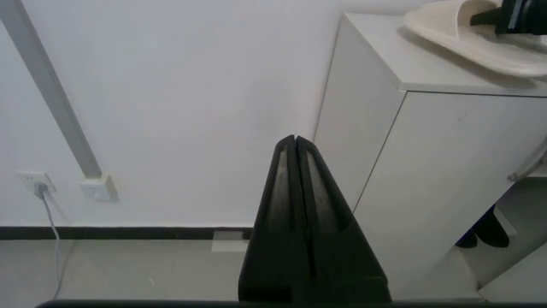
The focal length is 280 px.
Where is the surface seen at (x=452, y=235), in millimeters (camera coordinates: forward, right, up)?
(478, 311, -137)

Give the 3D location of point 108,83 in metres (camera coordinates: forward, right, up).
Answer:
(0.518, -0.305, 0.136)

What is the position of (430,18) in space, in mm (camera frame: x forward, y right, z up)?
(336, 191, 167)

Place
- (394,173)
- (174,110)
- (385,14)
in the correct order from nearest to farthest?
(394,173), (385,14), (174,110)

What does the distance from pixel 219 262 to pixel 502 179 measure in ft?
2.285

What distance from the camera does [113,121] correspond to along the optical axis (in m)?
0.571

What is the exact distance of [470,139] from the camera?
0.315m

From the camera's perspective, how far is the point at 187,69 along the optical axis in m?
0.508

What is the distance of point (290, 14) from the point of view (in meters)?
0.458

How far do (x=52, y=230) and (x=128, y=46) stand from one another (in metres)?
0.642

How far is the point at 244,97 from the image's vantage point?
549 mm

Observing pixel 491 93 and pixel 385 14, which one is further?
pixel 385 14

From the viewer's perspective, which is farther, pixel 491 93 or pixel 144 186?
pixel 144 186

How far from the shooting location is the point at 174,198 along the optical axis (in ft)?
2.409

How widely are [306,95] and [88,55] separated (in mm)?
397

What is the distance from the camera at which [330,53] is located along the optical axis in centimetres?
49.8

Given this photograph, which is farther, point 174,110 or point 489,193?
point 174,110

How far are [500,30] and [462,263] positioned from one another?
679mm

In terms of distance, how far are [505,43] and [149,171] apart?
678 millimetres

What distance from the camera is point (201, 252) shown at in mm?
827

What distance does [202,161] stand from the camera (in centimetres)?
65.2

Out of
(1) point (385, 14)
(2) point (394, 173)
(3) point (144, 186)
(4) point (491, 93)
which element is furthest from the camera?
(3) point (144, 186)

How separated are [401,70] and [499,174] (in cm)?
21.7
